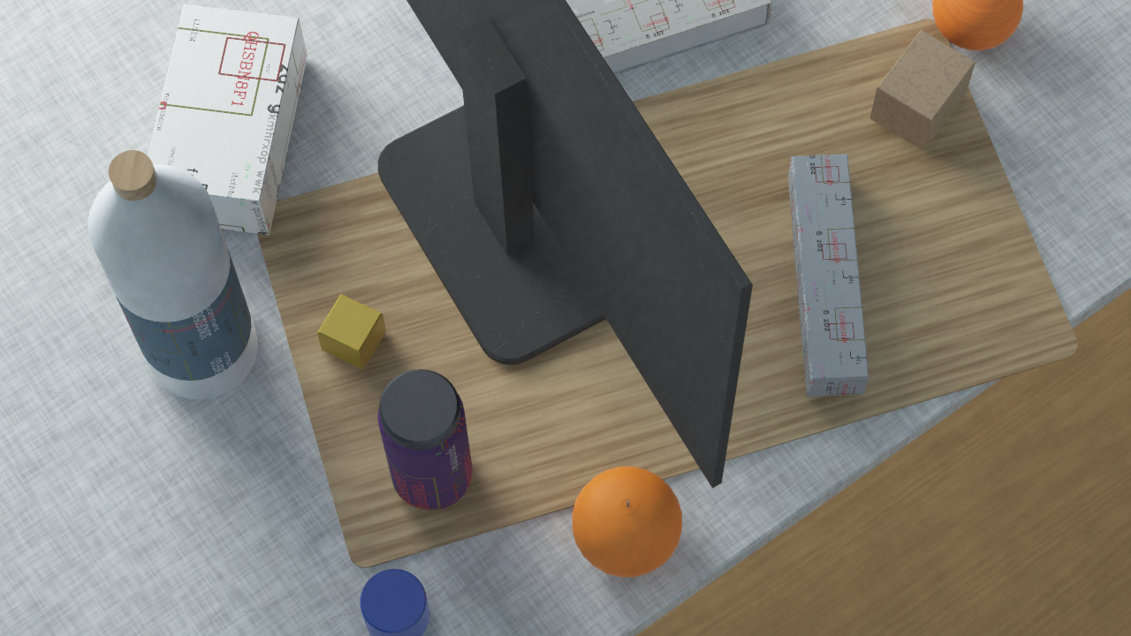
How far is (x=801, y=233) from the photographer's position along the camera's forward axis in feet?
6.039

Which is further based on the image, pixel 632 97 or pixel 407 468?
pixel 632 97

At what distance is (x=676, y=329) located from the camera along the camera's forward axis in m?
1.582

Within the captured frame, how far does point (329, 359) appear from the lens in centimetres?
184.4

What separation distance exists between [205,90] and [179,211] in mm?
284

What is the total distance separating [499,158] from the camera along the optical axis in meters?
1.708

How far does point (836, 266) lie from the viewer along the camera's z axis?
182.9 centimetres

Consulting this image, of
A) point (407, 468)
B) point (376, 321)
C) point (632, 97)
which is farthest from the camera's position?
point (632, 97)

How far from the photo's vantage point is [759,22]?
6.415 feet

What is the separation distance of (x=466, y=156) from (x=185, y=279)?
1.105ft

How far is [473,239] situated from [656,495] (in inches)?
10.98

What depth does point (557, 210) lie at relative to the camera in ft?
5.718

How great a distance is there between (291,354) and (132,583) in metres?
0.217

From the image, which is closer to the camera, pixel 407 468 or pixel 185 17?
pixel 407 468

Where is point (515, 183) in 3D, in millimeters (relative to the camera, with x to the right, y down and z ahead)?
(-37, -101, 1757)

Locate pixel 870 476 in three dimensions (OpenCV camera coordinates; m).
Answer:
(0.342, 0.178, 2.638)

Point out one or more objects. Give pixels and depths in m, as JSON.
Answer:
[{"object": "box", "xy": [827, 276], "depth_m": 1.826}, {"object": "cylinder", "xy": [394, 604], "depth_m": 1.726}]

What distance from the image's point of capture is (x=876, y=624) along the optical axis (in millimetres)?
2571
